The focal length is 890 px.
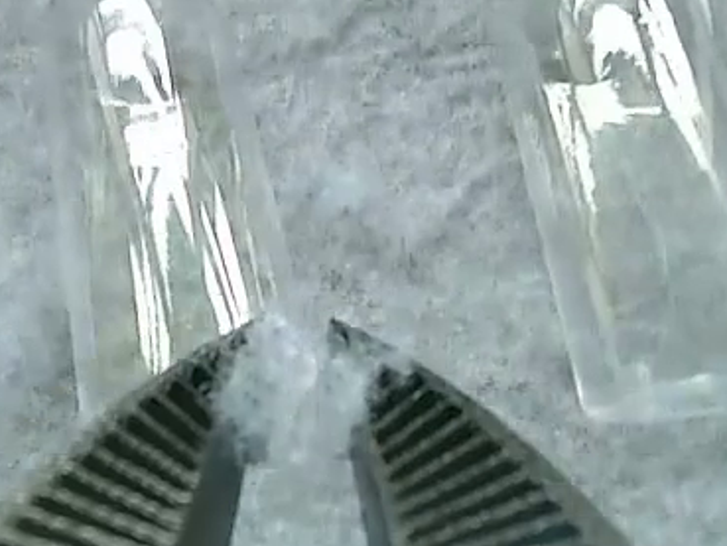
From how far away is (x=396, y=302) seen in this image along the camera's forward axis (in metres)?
0.188

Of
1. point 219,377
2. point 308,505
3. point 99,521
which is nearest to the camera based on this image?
point 99,521

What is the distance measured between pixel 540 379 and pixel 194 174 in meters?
0.087

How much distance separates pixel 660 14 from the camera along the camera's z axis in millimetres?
212

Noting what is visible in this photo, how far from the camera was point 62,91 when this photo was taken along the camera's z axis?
0.687 feet

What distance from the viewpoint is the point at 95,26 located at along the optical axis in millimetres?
216

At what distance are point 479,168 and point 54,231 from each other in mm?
96

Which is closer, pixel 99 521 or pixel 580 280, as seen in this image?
pixel 99 521

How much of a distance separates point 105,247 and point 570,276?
0.330 feet

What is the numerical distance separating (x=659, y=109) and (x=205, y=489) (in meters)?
0.144

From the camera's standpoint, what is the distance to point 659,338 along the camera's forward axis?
7.26 inches

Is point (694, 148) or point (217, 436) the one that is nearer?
point (217, 436)

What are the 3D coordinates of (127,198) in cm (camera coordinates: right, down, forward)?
(-5.4, -1.7, 19.8)

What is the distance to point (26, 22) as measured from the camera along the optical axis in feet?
0.714

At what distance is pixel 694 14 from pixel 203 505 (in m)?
0.170

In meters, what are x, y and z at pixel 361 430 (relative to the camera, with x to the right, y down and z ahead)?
(0.000, 0.020, 0.117)

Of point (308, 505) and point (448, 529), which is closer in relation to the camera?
point (448, 529)

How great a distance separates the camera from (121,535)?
0.306 ft

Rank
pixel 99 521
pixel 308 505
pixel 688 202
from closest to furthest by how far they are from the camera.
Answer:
pixel 99 521 → pixel 308 505 → pixel 688 202

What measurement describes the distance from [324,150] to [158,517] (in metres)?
0.119

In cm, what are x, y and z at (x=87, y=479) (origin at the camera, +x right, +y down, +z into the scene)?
(-3.1, 2.3, 10.0)

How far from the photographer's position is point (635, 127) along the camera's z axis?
201mm

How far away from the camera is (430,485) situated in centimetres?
10.2
